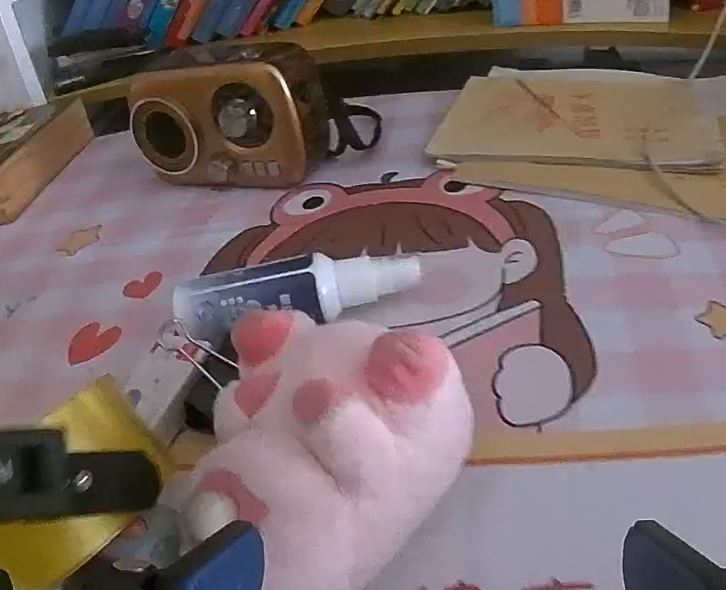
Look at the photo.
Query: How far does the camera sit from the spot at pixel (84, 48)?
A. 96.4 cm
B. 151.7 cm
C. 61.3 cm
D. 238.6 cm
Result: C
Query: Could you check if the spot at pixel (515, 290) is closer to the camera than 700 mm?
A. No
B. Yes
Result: B
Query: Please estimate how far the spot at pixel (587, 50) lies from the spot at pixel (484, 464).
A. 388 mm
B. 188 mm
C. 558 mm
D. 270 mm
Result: A
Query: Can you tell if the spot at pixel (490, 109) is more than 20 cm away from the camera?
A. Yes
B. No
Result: A
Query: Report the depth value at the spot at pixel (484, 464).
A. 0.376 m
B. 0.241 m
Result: B
